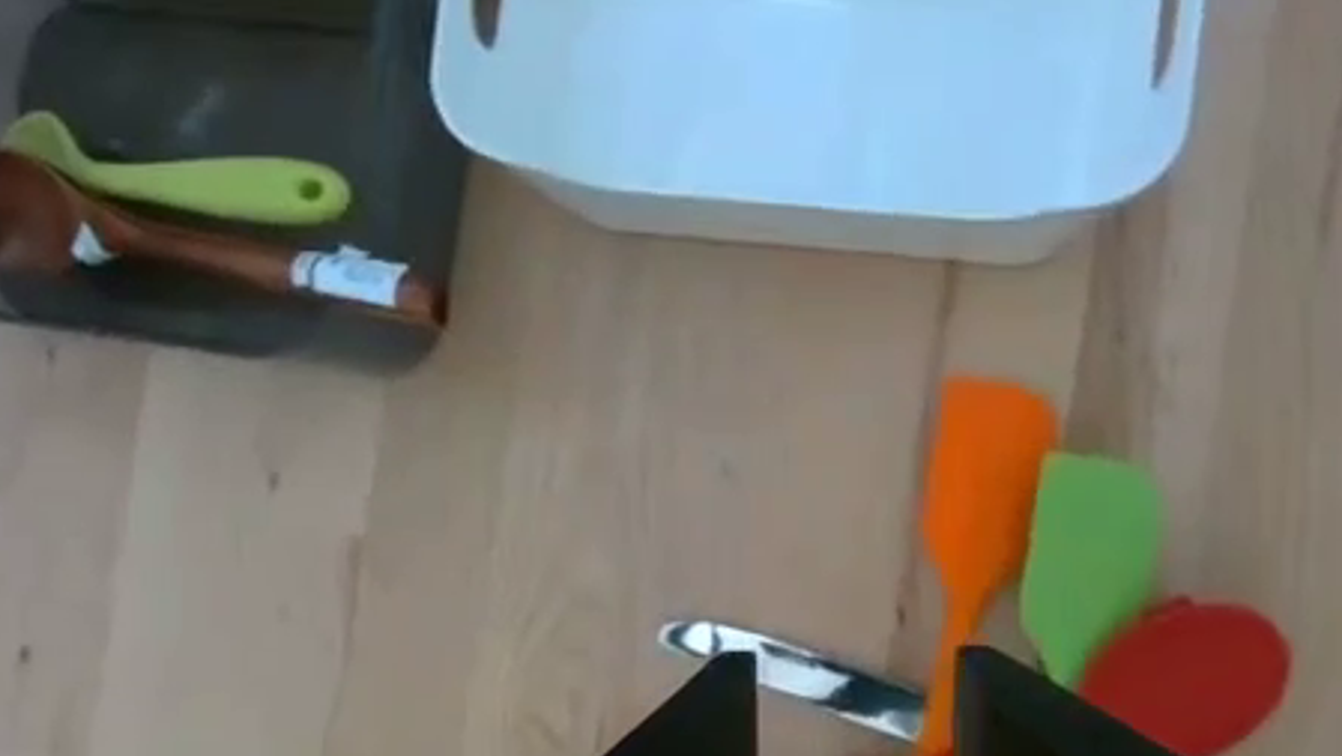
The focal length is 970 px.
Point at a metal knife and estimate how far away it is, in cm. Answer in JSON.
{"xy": [796, 673], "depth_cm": 32.2}
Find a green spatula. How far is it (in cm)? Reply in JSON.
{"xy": [1083, 563], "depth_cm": 28.8}
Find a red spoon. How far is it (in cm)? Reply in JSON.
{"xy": [1185, 676], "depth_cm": 28.7}
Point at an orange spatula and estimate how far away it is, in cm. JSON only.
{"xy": [972, 533], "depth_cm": 31.1}
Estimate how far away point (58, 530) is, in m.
0.354
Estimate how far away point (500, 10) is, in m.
0.277
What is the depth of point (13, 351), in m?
0.356
